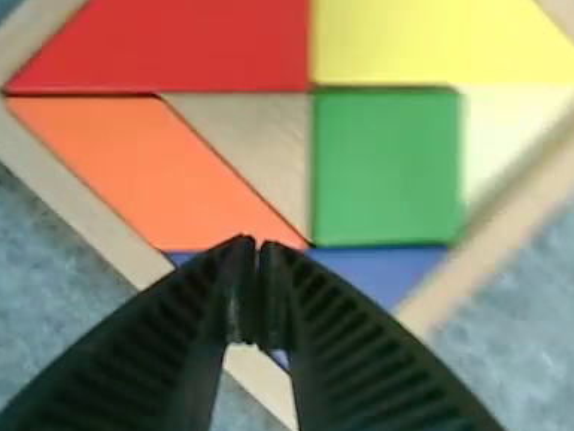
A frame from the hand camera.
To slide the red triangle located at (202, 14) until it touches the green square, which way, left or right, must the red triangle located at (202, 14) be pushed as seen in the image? right
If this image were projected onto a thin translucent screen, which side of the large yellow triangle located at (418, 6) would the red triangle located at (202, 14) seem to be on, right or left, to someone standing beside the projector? left
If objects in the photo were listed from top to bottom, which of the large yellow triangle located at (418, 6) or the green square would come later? the green square
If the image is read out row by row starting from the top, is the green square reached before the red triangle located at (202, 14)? no
